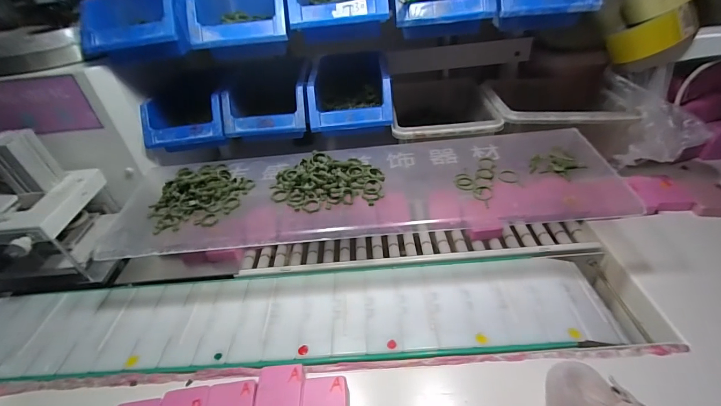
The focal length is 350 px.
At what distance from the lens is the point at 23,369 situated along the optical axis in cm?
38.6

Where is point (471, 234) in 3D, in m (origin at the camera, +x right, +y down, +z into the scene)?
(0.157, 0.044, 0.489)

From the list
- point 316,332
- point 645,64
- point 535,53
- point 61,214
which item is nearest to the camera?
point 316,332

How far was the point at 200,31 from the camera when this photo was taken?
43.6 cm

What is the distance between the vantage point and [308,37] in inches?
23.56

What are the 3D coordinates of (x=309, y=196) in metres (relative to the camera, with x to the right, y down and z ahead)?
(-0.062, -0.008, 0.424)

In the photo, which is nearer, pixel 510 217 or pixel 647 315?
pixel 647 315

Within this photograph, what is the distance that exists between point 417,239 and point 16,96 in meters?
0.574

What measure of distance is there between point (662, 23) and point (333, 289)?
1.826 ft

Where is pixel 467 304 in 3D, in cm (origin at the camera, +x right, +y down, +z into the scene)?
(12.3, 11.6, 39.8)

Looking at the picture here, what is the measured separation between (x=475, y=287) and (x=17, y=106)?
0.644 meters

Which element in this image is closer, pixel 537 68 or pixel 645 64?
pixel 645 64

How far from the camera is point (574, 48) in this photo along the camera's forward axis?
58.6cm

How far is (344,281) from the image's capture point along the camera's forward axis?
1.455 ft

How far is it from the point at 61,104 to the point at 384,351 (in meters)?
0.529

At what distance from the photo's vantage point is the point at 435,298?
0.410 meters

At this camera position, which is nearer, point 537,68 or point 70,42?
point 70,42

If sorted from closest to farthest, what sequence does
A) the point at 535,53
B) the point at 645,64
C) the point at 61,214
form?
the point at 61,214, the point at 645,64, the point at 535,53

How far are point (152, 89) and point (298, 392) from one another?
1.563 ft

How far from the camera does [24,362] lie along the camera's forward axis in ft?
1.287

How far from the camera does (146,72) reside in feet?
1.672

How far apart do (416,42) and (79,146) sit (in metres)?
0.556

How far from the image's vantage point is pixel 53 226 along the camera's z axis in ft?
1.435
